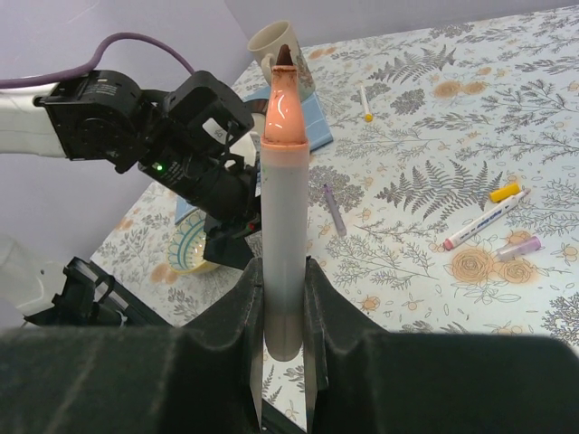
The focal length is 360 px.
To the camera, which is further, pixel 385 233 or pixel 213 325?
pixel 385 233

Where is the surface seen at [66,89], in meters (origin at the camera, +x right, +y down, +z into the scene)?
(-0.194, -0.114, 0.306)

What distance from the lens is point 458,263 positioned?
1.280 ft

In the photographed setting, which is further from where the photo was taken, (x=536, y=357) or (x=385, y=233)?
(x=385, y=233)

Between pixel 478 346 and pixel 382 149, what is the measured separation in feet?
1.784

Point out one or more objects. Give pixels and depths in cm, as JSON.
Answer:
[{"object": "orange pen", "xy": [283, 181], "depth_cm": 9.8}]

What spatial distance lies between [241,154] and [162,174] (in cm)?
12.0

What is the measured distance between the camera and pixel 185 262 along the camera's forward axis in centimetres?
57.4

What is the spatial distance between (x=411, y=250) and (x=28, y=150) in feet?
1.339

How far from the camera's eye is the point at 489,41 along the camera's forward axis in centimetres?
57.7

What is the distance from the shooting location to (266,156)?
0.097 meters

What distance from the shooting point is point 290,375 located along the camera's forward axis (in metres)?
0.408

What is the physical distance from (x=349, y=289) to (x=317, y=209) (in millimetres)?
150

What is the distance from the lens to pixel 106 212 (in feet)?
2.747

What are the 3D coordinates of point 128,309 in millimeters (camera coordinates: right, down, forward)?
(-280, 155, 615)

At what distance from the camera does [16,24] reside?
25.61 inches

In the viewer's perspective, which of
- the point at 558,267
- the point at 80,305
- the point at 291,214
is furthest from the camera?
the point at 80,305

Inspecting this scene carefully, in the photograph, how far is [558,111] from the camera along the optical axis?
0.438m
